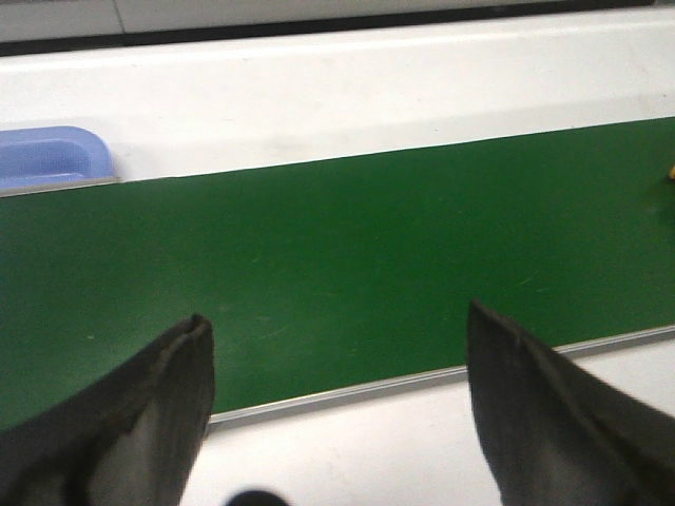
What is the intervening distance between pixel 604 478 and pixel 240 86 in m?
0.431

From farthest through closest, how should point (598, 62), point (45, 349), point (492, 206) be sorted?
1. point (598, 62)
2. point (492, 206)
3. point (45, 349)

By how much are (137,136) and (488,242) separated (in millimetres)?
282

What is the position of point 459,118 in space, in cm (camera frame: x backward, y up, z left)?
(-45.8, 10.0, -10.6)

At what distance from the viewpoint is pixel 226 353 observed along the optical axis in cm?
28.6

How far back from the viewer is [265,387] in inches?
11.06

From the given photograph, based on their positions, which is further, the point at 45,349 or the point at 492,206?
the point at 492,206

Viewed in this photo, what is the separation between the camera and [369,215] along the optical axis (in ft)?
1.084

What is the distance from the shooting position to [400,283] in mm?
314

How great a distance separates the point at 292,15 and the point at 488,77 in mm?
188

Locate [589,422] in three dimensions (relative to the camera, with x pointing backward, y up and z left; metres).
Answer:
(-0.070, -0.025, -0.033)

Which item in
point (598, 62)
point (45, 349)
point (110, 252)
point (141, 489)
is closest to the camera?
point (141, 489)

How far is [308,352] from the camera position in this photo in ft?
0.955

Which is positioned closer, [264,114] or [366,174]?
[366,174]

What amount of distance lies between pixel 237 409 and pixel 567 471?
0.743 ft

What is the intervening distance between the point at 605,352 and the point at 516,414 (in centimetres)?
26.9

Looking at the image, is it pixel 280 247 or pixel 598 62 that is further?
pixel 598 62

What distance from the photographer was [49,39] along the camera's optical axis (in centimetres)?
44.9

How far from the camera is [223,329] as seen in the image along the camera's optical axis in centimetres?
29.2

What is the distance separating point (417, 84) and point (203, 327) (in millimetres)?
406

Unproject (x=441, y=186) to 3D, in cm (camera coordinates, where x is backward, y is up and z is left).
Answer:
(-34.4, 3.0, -6.8)

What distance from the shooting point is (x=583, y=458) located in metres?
0.069

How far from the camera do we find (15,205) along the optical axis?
1.021 ft
